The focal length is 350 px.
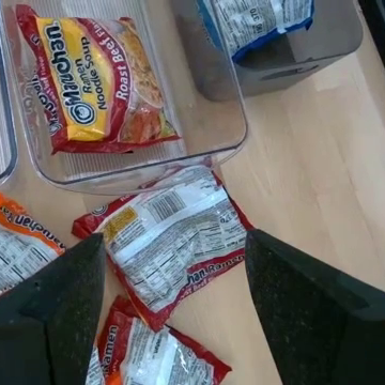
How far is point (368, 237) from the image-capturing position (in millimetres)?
402

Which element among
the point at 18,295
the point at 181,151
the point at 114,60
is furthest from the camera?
the point at 181,151

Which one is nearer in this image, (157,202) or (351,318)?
(351,318)

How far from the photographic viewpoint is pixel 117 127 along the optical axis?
0.288 m

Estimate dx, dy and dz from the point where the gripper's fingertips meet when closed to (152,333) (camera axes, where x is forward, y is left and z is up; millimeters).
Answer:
(185, 29, -102)

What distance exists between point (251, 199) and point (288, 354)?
0.937 ft

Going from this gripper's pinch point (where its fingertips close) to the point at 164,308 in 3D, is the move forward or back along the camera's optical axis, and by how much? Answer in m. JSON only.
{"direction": "forward", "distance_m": 0.184}

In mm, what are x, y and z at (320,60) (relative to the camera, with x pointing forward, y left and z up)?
(330, -113, 119)

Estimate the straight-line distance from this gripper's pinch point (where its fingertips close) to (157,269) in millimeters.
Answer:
190

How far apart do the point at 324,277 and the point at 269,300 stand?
20 mm

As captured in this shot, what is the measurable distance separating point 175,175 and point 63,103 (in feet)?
0.379

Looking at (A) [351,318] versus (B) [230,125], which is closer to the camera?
(A) [351,318]

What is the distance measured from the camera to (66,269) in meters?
0.076

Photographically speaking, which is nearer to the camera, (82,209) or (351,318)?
(351,318)

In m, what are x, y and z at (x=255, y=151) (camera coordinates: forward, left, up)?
(0.378, -0.064, 0.043)

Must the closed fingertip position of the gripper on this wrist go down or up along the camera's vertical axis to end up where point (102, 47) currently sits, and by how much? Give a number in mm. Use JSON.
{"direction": "up", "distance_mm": 143}

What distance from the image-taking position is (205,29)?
33.3cm

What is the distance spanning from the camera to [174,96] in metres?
0.359

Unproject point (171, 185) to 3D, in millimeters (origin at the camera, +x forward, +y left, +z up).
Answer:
(312, 20, 6)

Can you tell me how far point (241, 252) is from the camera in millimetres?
336

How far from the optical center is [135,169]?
12.38 inches

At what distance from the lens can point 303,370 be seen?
80mm

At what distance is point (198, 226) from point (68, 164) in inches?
5.24

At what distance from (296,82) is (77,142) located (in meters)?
0.249

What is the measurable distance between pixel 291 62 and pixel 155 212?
23.8 centimetres

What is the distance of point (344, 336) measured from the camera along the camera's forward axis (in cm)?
6.7

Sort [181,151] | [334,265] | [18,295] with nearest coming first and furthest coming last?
[18,295] → [181,151] → [334,265]
